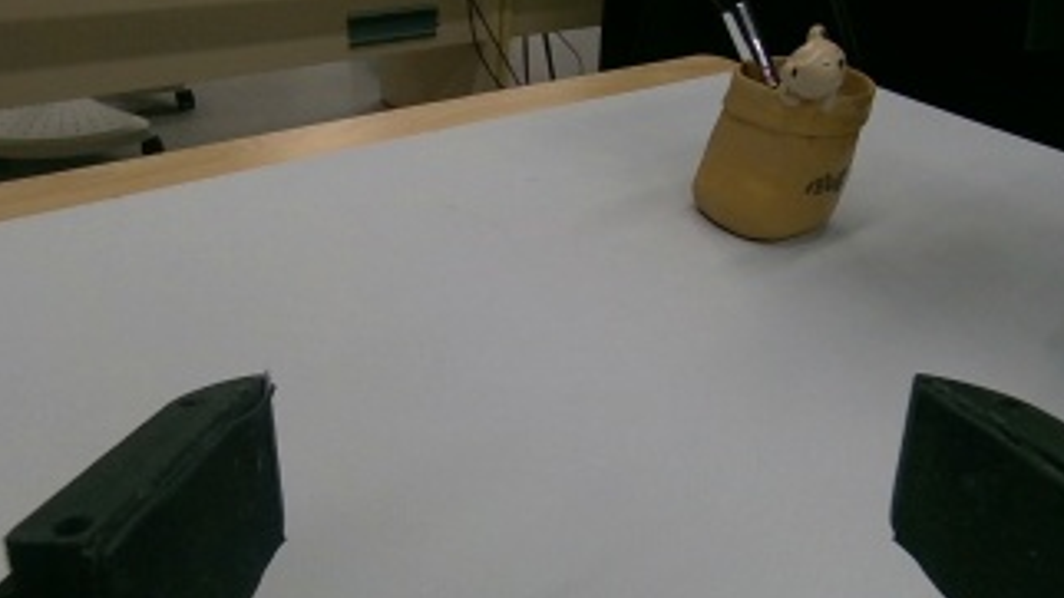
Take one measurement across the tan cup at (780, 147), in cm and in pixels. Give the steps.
Physical size ≈ 7.1 cm
Endpoints: (719, 126), (847, 170)
Apparent size = sqrt((847 - 719)^2 + (170 - 126)^2) = 135 px
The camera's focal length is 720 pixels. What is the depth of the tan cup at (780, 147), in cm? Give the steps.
Distance from the camera = focal length * physical size / apparent size = 720 * 7.1 / 135 = 37.9 cm
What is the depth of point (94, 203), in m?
0.38
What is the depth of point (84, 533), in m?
0.06
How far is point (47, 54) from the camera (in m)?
1.20
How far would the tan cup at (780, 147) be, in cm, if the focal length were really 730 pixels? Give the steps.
Distance from the camera = focal length * physical size / apparent size = 730 * 7.1 / 135 = 38.4 cm
